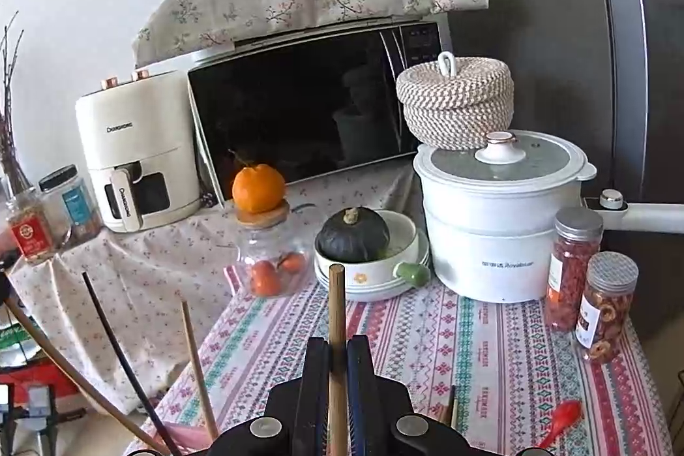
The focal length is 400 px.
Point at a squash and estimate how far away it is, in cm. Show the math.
Location: (353, 235)
Edge pixels: (317, 235), (389, 235)
Span in pixels = 389 − 317 = 72 px
Physical span ≈ 10.1 cm
Depth = focal length × physical span ÷ span in pixels = 400 × 10.1 ÷ 72 = 56.1 cm
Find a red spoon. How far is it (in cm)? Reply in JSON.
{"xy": [566, 415], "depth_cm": 33.0}
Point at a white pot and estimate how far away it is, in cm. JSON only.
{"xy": [494, 200], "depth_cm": 41.3}
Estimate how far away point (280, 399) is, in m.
0.09
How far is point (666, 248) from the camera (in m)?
0.58
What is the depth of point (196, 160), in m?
0.75
